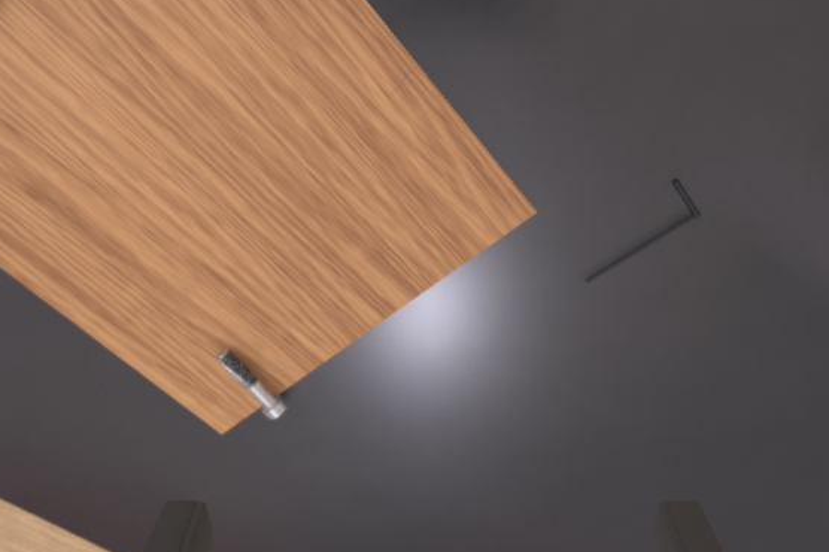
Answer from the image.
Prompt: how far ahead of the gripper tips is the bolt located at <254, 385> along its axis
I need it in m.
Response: 0.245 meters

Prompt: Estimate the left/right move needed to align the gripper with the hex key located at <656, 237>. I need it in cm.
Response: right: 12.4 centimeters

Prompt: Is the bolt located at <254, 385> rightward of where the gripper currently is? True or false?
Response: false

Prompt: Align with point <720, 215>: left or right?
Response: right

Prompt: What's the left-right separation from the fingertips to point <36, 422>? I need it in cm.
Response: left: 26.9 centimeters

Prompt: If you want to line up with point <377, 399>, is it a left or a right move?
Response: left

